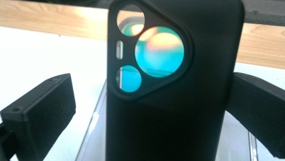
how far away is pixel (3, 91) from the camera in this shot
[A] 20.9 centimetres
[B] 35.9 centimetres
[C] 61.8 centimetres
A
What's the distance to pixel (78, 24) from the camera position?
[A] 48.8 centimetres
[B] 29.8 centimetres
B
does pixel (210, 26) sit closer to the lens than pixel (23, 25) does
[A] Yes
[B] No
A
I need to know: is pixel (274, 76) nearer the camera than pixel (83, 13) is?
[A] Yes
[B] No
A
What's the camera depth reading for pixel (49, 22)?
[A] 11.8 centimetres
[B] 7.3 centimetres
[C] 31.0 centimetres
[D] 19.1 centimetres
C
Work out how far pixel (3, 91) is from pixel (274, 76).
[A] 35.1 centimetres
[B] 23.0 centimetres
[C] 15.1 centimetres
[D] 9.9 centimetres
A
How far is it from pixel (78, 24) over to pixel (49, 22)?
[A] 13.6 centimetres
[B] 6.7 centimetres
B
